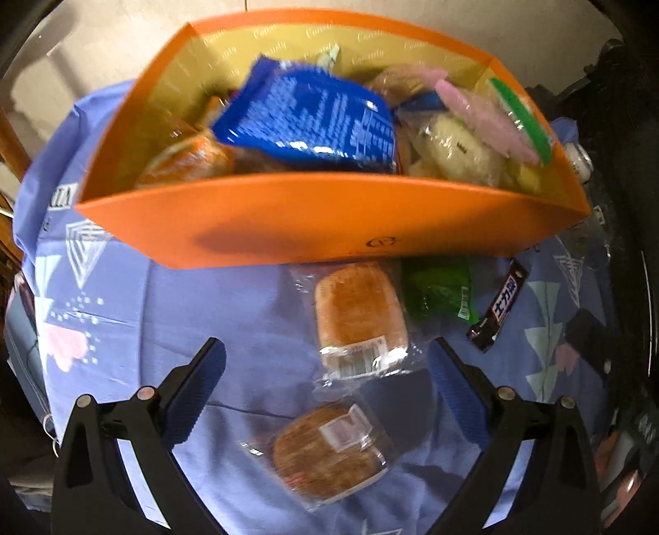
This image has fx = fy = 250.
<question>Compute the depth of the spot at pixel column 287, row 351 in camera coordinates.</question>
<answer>about 17.6cm</answer>
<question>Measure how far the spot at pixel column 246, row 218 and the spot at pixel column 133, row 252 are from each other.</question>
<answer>about 15.3cm</answer>
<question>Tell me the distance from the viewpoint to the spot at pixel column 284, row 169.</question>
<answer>about 11.7cm</answer>
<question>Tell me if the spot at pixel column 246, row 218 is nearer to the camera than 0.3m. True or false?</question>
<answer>true</answer>
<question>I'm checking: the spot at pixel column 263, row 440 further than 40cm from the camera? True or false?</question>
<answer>false</answer>
